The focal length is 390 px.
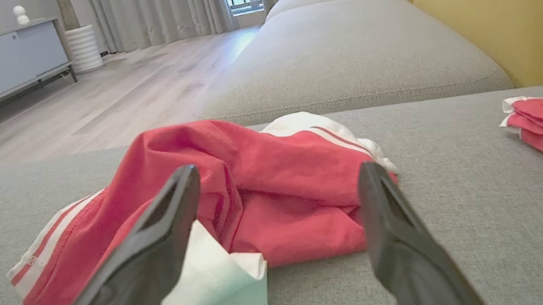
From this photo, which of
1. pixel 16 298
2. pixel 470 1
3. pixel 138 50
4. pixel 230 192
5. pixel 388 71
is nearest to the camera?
pixel 230 192

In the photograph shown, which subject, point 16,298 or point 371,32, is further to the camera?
point 371,32

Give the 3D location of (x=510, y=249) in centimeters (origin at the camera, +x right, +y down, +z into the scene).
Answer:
(14.5, 5.9, 23.6)

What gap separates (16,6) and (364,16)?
9.383 ft

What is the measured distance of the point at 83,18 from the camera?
3608 mm

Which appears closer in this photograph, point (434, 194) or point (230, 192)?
point (230, 192)

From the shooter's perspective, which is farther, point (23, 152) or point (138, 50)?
point (138, 50)

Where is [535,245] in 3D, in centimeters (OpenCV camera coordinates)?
(16.0, 5.6, 23.5)

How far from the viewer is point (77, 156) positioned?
1.727 feet

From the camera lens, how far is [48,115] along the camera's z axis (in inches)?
91.60

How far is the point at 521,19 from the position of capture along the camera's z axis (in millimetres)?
615

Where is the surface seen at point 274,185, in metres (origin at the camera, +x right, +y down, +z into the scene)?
(0.002, 0.022, 0.266)

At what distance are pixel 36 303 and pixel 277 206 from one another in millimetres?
155

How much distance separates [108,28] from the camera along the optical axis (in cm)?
393.0

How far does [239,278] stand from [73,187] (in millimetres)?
317

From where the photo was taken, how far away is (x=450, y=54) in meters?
0.687

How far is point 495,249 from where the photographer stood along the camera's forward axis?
0.237 meters

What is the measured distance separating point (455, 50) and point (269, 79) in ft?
1.131

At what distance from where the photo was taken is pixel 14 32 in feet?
8.183

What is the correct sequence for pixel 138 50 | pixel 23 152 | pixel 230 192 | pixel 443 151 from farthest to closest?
pixel 138 50
pixel 23 152
pixel 443 151
pixel 230 192

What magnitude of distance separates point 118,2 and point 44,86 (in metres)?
1.210

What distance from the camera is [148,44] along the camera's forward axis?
13.025 ft
